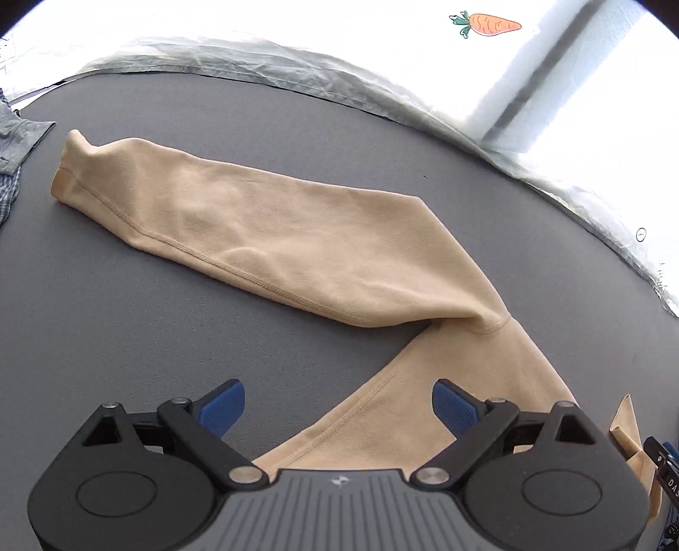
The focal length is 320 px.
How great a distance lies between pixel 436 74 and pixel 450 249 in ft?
0.758

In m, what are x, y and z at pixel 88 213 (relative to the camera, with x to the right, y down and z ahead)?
(-0.215, -0.081, 0.199)

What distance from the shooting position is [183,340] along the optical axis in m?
0.195

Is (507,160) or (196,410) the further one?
(507,160)

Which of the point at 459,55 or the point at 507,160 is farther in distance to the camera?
the point at 507,160

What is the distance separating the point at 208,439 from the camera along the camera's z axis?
0.073 m

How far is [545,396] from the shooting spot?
21.8cm

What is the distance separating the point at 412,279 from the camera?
236 millimetres

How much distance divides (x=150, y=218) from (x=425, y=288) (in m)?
0.224

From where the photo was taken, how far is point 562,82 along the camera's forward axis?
0.717 feet

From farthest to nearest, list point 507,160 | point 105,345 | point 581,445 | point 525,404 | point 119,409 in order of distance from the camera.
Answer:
point 507,160, point 525,404, point 105,345, point 119,409, point 581,445

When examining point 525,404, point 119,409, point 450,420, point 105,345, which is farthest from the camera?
point 525,404

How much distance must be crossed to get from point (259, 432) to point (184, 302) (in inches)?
4.05

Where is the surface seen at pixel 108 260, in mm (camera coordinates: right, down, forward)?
(-181, -38, 199)

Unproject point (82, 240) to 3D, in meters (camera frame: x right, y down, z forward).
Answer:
(-0.216, -0.057, 0.197)

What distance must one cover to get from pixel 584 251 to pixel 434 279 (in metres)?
0.306

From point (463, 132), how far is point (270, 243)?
294 millimetres

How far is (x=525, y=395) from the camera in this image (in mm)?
219

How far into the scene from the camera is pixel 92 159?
0.180m

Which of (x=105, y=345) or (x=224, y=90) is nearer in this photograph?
(x=105, y=345)

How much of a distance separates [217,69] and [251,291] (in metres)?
0.322

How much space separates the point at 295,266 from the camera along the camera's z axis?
224 millimetres

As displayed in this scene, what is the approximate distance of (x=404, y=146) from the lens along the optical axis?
31.9cm
